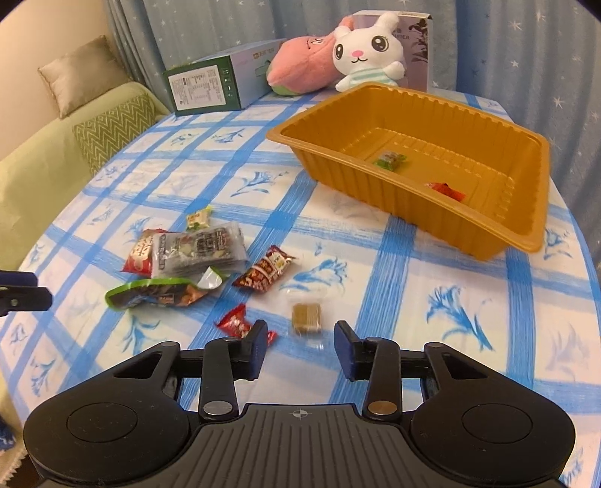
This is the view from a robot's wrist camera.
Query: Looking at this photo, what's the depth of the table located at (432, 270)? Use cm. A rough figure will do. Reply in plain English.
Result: In this image, the depth of the table is roughly 22 centimetres.
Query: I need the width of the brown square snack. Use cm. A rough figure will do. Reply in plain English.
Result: The estimated width of the brown square snack is 2 centimetres.
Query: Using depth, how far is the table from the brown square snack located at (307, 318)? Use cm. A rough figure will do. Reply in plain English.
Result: The distance of the table from the brown square snack is about 11 centimetres.
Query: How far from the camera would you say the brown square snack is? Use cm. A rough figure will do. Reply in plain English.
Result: From the look of it, the brown square snack is 20 centimetres from the camera.
